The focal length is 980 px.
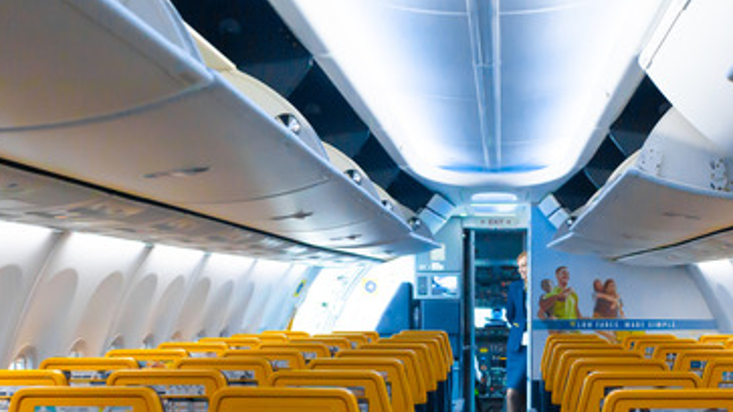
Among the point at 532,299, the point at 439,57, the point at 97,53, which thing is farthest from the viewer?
the point at 532,299

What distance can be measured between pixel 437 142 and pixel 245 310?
636 cm

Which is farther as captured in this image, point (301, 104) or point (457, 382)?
point (457, 382)

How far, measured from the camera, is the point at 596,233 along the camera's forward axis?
38.4 ft

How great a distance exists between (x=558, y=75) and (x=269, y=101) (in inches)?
106

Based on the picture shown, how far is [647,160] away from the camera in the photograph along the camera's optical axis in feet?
24.9

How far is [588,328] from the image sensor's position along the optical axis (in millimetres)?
16673

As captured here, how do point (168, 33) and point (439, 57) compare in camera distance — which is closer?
point (168, 33)

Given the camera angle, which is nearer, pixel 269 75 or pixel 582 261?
pixel 269 75

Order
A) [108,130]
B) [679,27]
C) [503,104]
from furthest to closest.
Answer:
1. [503,104]
2. [679,27]
3. [108,130]

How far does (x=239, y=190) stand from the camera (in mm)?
6671

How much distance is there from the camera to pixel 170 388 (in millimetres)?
5025

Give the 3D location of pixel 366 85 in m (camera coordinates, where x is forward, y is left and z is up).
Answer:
(9.20, -0.02, 1.10)

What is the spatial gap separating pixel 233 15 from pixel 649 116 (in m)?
4.54

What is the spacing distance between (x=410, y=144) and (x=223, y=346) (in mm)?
4680

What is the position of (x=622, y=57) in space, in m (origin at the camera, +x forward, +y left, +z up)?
(7.48, -1.99, 1.16)

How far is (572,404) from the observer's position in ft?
18.7

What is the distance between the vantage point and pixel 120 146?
185 inches

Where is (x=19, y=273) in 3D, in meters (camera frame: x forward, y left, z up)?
(8.84, 2.93, -0.59)

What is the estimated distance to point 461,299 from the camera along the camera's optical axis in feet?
50.6

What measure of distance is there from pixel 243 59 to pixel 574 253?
1003cm

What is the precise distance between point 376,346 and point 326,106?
8.47 feet

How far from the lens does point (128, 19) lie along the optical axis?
8.99ft
